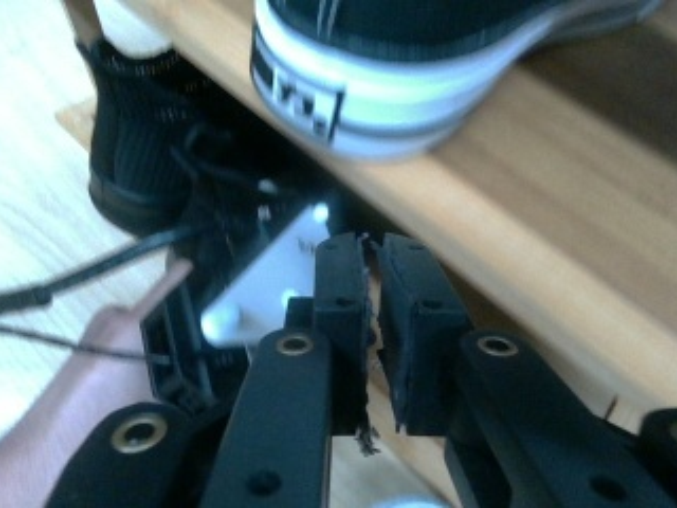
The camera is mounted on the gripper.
Question: Is pixel (504, 225) further away from the camera than pixel (489, 102)? Return a boolean.
Answer: False

Question: Can you tell me whether pixel (595, 70) or pixel (132, 113) is closer to the camera?
Answer: pixel (595, 70)

Question: What's the camera's distance to pixel (599, 354), in centimeters? Number only.
Answer: 11.5

